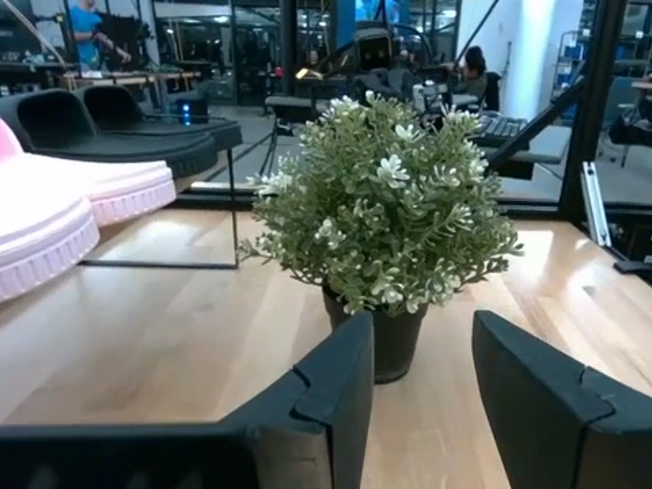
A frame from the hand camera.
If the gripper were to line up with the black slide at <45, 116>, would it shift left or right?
left
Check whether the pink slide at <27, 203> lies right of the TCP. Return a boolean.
false
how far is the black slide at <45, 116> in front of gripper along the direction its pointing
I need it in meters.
0.270 m
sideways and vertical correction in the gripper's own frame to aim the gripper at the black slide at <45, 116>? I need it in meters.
left 0.282 m / up 0.037 m
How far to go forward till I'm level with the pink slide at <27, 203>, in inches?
3.7 in
